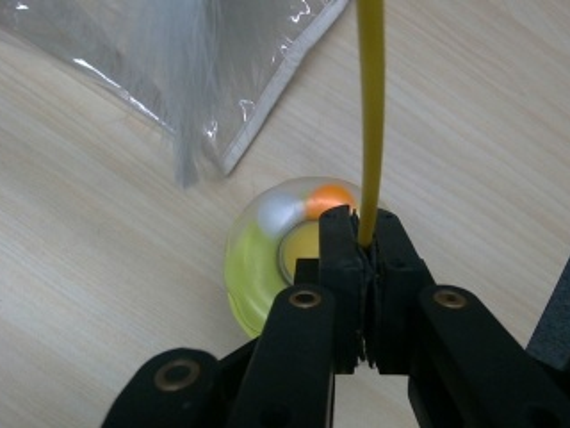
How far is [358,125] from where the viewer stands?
0.26 m

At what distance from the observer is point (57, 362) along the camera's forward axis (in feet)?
0.76

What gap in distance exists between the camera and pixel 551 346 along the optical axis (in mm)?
855

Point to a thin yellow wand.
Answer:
[371,115]

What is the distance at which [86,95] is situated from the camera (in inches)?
10.23

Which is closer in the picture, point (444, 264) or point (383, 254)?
point (383, 254)

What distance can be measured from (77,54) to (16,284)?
0.485ft

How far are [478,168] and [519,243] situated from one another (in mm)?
59

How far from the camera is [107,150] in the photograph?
0.25 m

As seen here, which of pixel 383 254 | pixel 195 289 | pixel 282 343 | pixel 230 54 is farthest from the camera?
pixel 230 54

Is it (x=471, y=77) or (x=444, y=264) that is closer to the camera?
(x=444, y=264)

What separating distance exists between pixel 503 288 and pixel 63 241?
281 mm

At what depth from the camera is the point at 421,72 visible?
0.27m

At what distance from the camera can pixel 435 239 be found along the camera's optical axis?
25.2 cm

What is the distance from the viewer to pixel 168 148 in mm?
256

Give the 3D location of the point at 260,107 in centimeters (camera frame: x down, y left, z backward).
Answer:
(-7.0, 1.5, -25.7)

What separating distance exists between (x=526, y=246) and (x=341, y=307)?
0.757ft

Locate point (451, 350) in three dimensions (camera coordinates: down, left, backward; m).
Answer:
(0.021, -0.025, -0.057)
